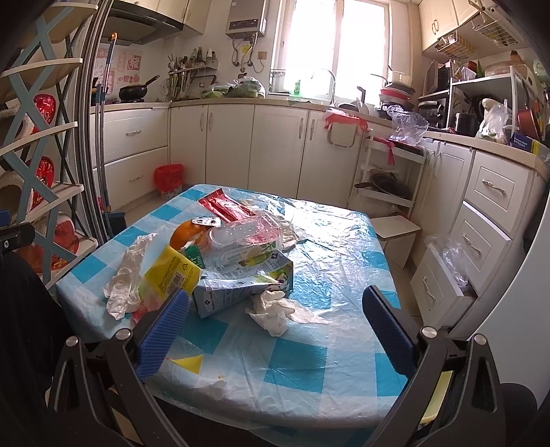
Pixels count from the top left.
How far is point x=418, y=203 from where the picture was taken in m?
1.022 m
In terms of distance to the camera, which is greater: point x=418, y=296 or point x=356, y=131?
point x=356, y=131
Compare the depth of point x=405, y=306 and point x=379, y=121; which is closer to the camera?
point x=405, y=306
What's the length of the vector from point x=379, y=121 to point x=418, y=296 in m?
1.051 m
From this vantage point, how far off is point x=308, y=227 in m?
0.445 m
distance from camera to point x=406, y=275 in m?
0.986 m
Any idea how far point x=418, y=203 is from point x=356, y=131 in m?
0.565 m
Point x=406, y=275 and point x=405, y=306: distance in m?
0.259 m
